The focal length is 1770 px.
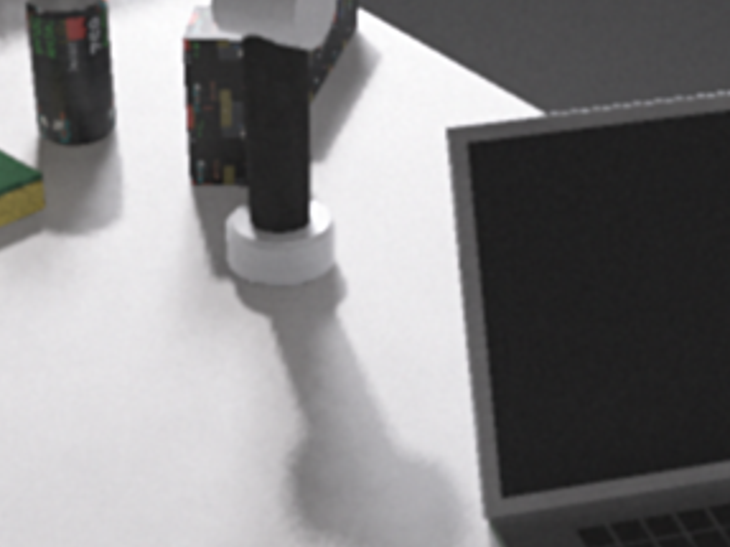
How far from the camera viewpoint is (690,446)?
0.995 meters

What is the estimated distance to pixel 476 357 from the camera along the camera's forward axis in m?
0.959

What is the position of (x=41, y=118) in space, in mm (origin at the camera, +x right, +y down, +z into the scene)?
(-255, -122, 1383)

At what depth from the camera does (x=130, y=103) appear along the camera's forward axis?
146.0 cm

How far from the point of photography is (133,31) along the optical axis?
1591mm

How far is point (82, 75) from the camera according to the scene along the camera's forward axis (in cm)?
135.6

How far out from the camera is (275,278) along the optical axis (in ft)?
3.927

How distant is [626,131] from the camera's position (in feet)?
3.158

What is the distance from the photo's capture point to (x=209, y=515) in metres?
0.994

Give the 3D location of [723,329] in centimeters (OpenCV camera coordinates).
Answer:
(19.9, 3.1, 99.1)

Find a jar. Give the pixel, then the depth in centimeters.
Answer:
(69, 57), 134.6 centimeters
